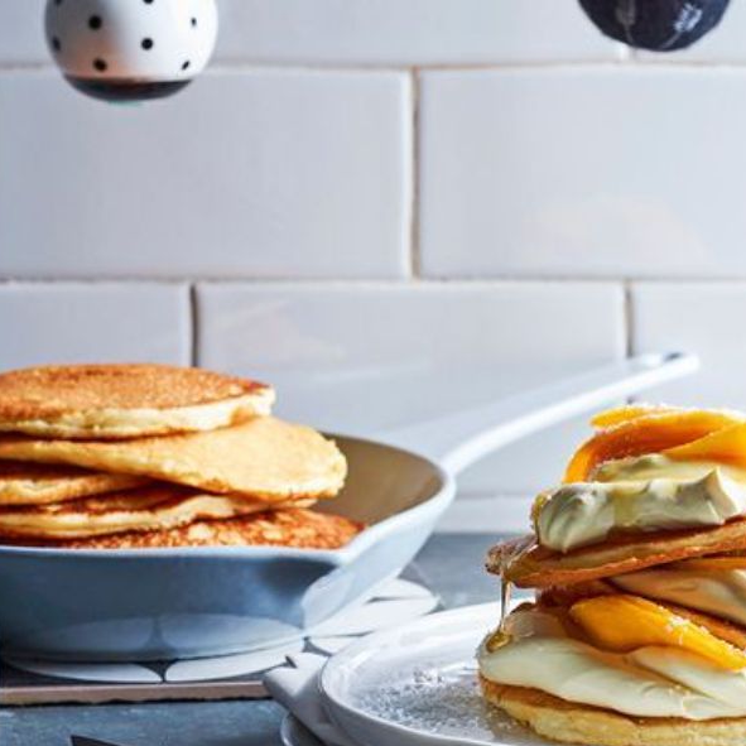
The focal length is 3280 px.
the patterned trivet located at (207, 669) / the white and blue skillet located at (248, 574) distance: 48 mm.
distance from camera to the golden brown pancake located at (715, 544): 960 mm.
